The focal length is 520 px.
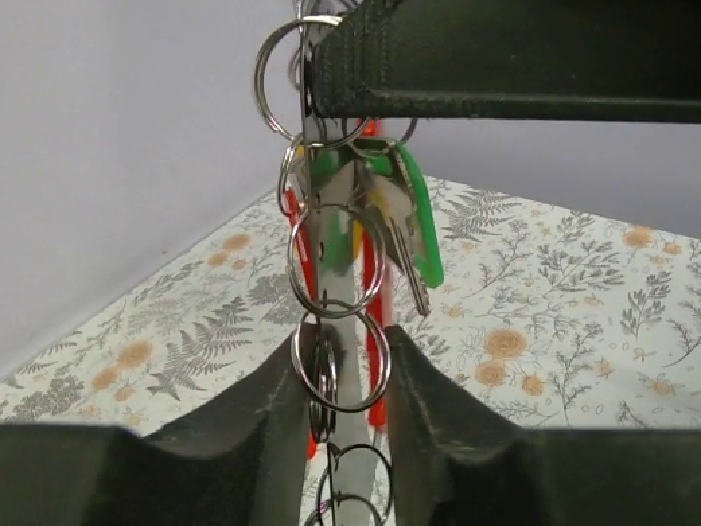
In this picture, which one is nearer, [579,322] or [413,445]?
[413,445]

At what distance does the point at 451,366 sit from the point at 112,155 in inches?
19.19

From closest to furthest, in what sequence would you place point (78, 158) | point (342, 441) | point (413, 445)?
point (413, 445)
point (342, 441)
point (78, 158)

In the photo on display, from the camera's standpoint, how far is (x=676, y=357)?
464mm

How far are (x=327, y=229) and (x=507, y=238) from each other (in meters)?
0.560

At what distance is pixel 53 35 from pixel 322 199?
603 mm

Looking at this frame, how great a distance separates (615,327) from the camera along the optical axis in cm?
50.3

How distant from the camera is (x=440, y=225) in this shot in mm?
688

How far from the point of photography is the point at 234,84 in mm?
767

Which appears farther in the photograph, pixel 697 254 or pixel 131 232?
pixel 131 232

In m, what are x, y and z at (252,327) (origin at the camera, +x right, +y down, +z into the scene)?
(-0.112, 0.074, 0.600)

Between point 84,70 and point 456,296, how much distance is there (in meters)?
0.499

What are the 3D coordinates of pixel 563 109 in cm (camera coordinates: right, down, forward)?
(3.6, -2.6, 8.8)

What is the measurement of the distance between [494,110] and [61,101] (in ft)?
2.100

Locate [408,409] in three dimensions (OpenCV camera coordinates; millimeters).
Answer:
(10, 25, 89)

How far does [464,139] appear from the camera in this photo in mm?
773

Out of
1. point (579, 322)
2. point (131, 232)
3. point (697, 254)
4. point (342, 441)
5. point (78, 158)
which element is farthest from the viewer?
point (131, 232)

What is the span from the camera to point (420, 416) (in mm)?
84

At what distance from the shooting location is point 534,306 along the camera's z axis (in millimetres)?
545

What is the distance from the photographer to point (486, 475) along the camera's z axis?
0.044 meters

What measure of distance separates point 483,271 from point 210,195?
16.70 inches

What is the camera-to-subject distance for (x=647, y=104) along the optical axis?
85 mm

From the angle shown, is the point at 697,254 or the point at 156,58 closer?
the point at 697,254
